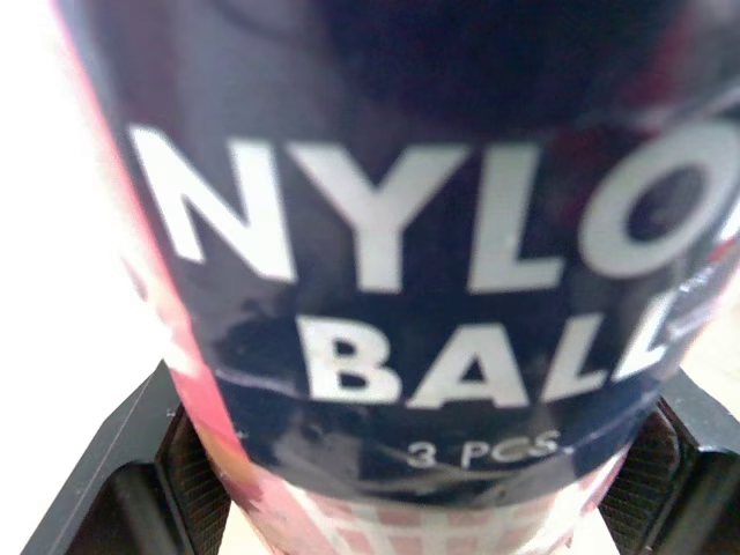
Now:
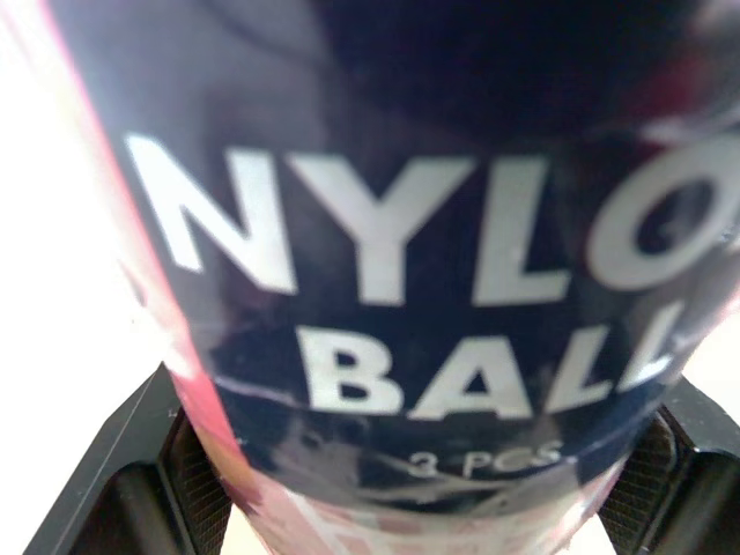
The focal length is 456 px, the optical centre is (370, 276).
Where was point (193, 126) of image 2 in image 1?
moved
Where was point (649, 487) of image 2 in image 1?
on the gripper
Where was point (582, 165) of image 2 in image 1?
moved
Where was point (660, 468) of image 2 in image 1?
on the gripper
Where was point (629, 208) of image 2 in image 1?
moved
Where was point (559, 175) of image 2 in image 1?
moved
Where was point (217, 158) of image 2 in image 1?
moved
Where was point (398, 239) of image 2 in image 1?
moved
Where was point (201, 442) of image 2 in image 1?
on the gripper
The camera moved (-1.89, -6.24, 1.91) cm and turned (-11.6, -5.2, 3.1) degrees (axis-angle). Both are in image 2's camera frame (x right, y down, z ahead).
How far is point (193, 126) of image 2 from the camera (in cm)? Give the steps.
In image 1: it moved, so can't triangulate
Depth by eye ≈ 3.5 cm
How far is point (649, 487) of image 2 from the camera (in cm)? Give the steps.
In image 1: it moves with the camera, so can't triangulate
Depth by eye ≈ 6.3 cm
